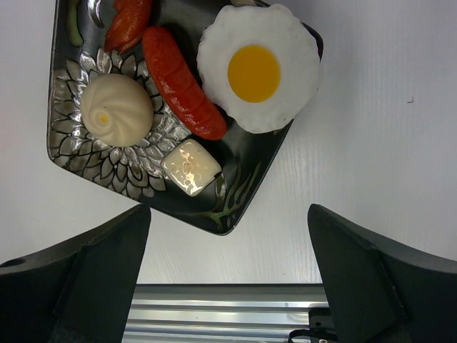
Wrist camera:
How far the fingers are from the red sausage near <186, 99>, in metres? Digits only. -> 0.099
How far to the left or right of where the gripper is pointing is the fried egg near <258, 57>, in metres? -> right by 0.021
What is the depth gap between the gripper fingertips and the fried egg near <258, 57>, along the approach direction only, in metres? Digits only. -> 0.104
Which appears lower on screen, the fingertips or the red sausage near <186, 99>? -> The fingertips.
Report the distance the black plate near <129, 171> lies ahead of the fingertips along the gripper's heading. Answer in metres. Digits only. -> 0.095
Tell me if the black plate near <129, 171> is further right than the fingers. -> No.
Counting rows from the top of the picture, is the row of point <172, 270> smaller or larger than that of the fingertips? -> Larger.
